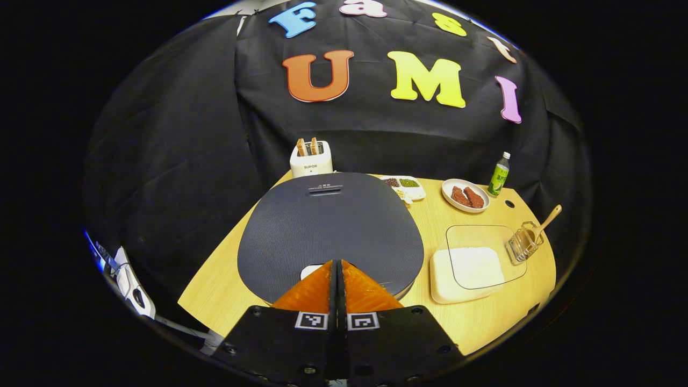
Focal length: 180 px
Nearer to camera: the rice cooker near x=331, y=231, or the surface at x=403, y=84?
(A) the rice cooker near x=331, y=231
(B) the surface at x=403, y=84
Answer:
A
In terms of distance to the camera, which is greater: the white toaster near x=311, y=158 or the white rice box near x=464, y=271?
(A) the white rice box
(B) the white toaster
Answer:
B
I'd like the distance from the camera to the surface at x=333, y=242.
(A) 16.5 cm
(B) 9.3 cm
Answer:
A
Taking the surface at x=245, y=305 as the closer one, how much farther is the surface at x=247, y=93?
(A) 33.5 cm
(B) 61.8 cm
Answer:
A
